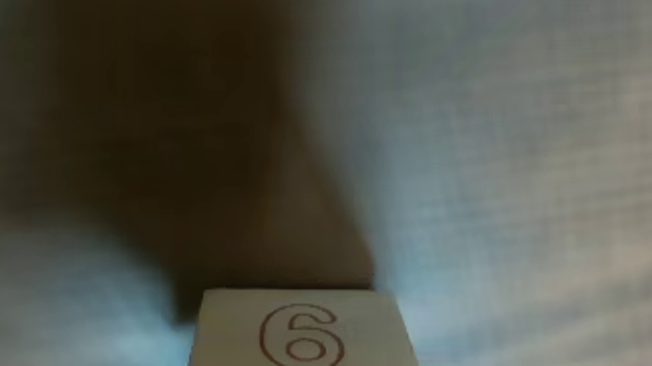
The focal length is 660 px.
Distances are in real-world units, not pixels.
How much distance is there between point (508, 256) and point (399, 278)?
1.8cm

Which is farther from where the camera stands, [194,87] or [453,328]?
[453,328]

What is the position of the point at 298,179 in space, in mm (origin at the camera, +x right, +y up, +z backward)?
(-4, 0, -98)

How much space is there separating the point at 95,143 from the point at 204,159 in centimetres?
1.5

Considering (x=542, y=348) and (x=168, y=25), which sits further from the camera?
(x=542, y=348)

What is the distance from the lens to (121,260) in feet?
0.325

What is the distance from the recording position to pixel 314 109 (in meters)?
0.094

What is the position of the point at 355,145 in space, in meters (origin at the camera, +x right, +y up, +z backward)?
(0.004, 0.005, -0.098)

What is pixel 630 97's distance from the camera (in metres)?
0.102

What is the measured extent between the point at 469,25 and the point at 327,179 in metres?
0.030

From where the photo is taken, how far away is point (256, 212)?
0.099m

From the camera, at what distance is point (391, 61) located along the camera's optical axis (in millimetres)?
93

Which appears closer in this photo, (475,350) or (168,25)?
(168,25)

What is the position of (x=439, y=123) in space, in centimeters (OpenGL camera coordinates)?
(1.7, 0.9, -9.8)

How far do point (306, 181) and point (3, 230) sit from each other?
0.046 m

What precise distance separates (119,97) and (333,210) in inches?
1.40

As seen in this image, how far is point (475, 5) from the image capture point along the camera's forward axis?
0.092 m

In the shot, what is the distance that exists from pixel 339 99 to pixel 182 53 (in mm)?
23

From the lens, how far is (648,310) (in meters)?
0.119

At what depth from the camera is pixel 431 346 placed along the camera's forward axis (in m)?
0.115

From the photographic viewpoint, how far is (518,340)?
0.384ft
